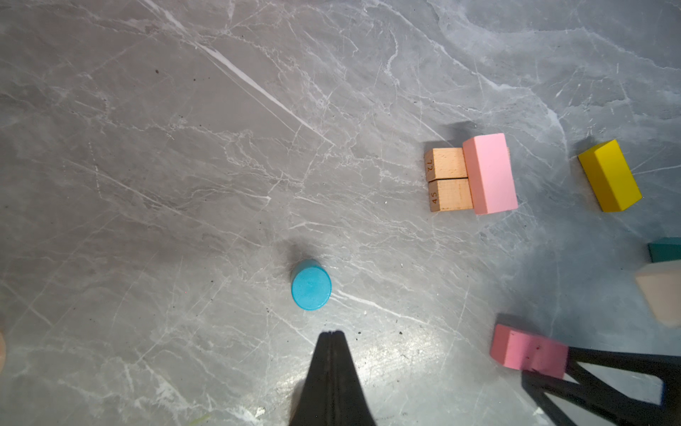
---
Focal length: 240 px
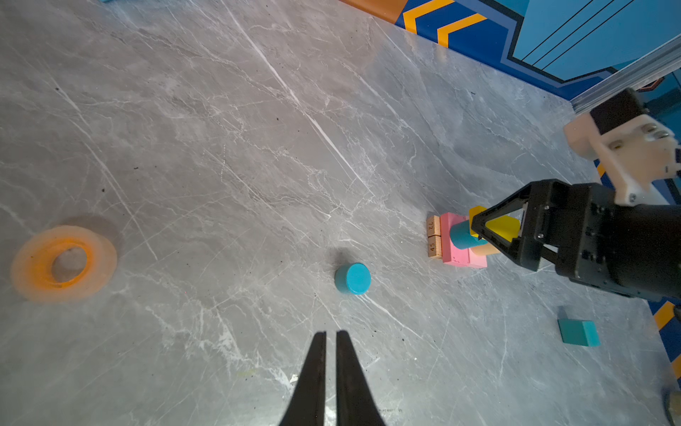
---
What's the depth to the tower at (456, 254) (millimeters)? 291 millimetres.
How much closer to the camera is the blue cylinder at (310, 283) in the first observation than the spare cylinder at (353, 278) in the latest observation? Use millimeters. 70 millimetres.
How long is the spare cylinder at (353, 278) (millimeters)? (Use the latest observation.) 38 millimetres.
